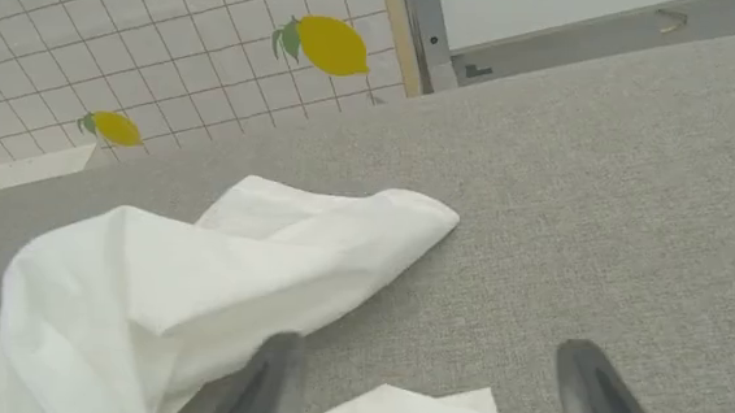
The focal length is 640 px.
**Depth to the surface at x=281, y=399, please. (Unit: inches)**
~4 inches

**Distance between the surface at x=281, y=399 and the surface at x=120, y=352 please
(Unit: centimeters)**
~12 centimeters

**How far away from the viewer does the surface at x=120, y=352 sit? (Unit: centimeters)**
~19 centimeters

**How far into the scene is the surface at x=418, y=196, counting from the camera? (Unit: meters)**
~0.28 meters

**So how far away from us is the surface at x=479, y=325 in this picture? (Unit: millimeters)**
~239 millimeters

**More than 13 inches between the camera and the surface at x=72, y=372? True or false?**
false

